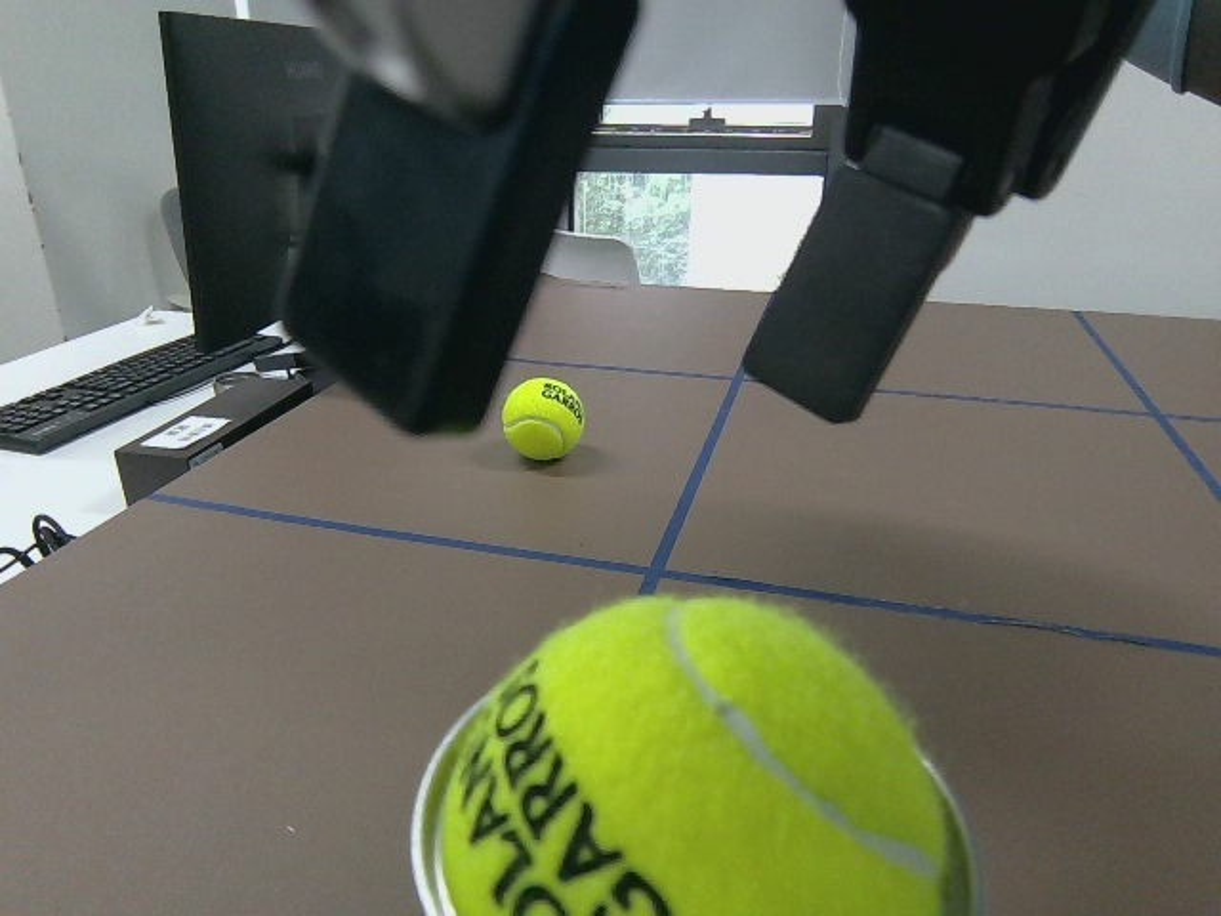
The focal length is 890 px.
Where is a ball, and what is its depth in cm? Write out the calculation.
Location: (544, 411)
Endpoints: (543, 378), (543, 460)
Size in pixels = 460 - 378 = 82 px
True size ≈ 6.7 cm
Distance = focal length * true size / size in pixels = 890 * 6.7 / 82 = 72.7 cm
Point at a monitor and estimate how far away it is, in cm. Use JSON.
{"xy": [252, 86], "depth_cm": 92.1}
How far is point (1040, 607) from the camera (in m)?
0.547
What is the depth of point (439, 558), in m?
0.598
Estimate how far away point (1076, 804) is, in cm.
40.2
